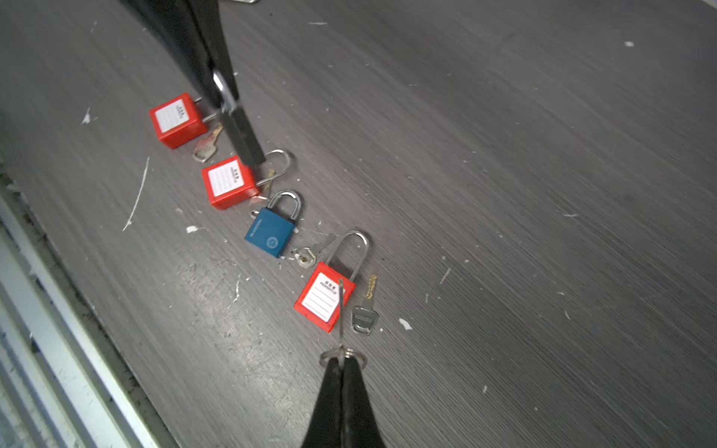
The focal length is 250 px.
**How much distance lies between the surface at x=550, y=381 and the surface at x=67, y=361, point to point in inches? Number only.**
17.3

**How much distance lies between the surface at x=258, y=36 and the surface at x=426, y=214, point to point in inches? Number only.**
11.2

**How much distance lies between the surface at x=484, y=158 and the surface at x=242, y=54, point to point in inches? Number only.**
11.8

